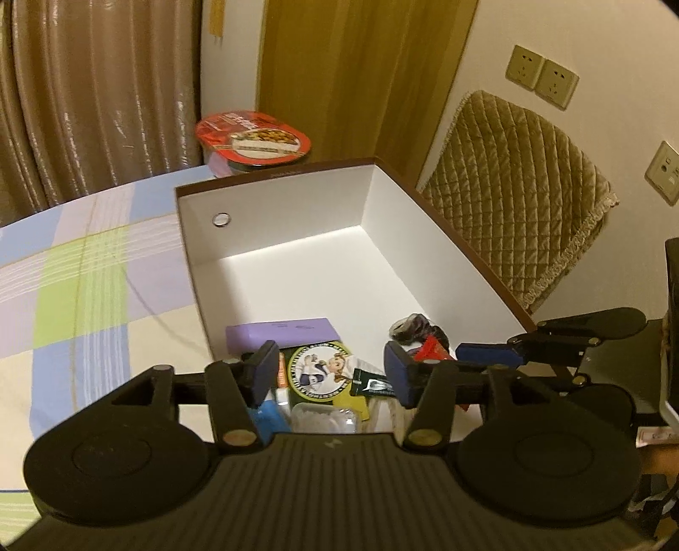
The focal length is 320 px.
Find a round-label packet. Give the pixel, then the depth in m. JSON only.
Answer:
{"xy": [321, 373], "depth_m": 0.288}

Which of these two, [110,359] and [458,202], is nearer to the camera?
[110,359]

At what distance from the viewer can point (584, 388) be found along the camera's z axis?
116 millimetres

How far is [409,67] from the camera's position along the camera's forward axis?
1.946 feet

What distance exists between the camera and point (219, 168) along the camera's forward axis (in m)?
0.432

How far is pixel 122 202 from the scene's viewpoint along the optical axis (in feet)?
1.382

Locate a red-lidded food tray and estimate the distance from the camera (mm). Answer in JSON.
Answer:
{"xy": [255, 138], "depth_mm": 415}

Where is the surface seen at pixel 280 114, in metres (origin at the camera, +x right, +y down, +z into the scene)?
(-0.101, -0.299, 0.548)

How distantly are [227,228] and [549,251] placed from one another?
572 millimetres

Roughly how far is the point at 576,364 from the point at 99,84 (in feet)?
4.989

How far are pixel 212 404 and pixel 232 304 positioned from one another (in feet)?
0.916

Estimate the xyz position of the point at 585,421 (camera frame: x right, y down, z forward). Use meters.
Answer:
(0.062, 0.037, 0.052)

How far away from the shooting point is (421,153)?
82.8 cm

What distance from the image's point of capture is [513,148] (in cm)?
54.8

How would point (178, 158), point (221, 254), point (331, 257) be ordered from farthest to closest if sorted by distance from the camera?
point (178, 158) > point (331, 257) > point (221, 254)

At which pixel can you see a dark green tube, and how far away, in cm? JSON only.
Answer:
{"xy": [374, 386], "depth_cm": 26.8}

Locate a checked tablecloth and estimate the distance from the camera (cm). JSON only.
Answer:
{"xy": [85, 271], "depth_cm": 32.8}

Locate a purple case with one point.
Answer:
(282, 335)

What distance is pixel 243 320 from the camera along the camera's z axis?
0.329m

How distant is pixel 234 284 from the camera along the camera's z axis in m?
0.357

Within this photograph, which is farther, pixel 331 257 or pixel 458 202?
pixel 458 202

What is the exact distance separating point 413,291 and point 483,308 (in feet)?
0.368

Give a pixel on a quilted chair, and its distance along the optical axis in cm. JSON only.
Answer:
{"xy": [518, 204], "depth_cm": 56.7}
